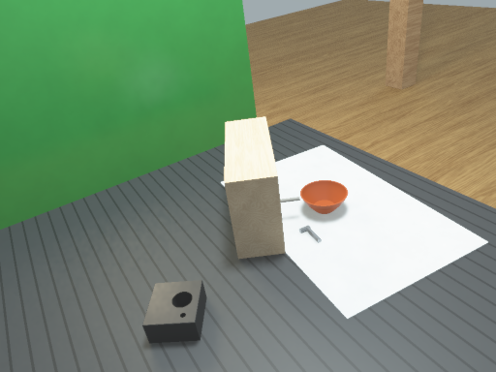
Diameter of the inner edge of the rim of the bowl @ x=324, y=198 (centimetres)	7.6
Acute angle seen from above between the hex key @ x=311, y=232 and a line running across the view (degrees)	66
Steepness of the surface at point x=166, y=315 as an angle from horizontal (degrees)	0
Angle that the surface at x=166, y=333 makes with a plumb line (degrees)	0
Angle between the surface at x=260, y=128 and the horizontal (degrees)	0
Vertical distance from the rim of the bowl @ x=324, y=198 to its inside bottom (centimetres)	2.9
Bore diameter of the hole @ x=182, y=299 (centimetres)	2.7
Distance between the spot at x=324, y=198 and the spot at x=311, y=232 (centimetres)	10.0
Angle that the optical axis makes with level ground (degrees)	32
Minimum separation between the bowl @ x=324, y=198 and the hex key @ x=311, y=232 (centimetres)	3.1
